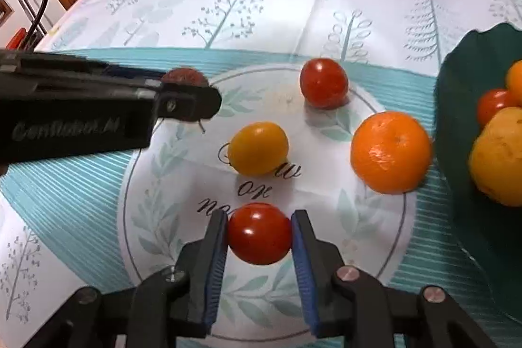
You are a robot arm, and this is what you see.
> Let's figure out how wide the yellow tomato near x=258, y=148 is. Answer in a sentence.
My estimate is 1.4 inches.
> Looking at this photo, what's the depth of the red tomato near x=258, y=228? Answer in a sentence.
It's roughly 4.2 inches from the lens.
